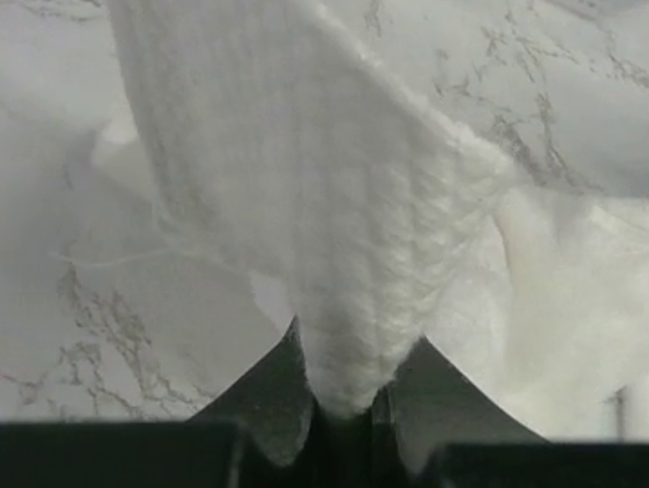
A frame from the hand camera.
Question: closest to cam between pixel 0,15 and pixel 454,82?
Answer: pixel 0,15

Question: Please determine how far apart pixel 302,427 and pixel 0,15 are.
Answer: about 364 millimetres

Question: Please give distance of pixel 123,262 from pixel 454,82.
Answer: about 249 millimetres

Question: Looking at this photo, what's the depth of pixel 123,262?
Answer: about 352 millimetres

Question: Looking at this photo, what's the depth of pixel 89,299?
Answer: about 341 millimetres

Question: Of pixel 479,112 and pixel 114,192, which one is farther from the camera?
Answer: pixel 479,112

